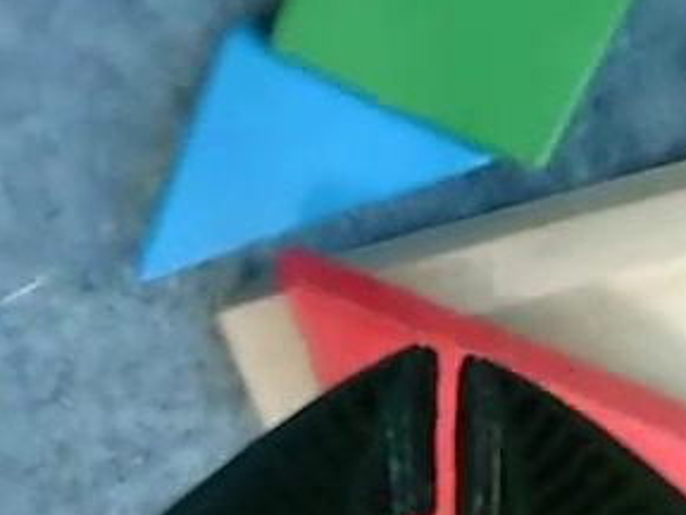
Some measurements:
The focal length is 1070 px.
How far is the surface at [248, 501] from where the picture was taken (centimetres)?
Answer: 10.2 cm
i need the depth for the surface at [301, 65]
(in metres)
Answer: 0.124 m
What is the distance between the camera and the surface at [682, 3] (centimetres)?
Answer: 12.3 cm
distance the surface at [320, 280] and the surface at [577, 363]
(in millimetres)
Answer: 37 mm
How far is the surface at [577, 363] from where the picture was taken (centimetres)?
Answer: 14.3 cm
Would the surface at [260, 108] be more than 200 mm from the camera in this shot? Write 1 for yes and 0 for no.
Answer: 0
